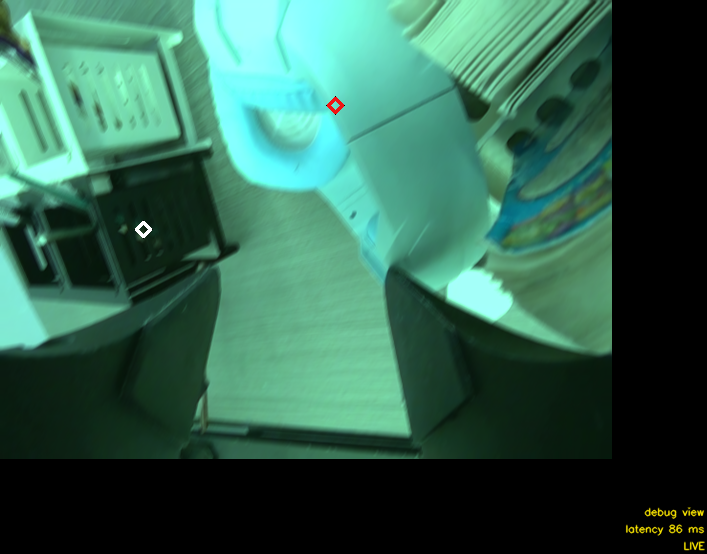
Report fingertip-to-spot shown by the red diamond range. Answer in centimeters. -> The gap is 6.6 centimeters.
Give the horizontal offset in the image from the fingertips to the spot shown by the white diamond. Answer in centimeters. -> Approximately 12.9 centimeters to the left.
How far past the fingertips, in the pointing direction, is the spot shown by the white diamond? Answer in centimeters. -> Around 10.9 centimeters to go.
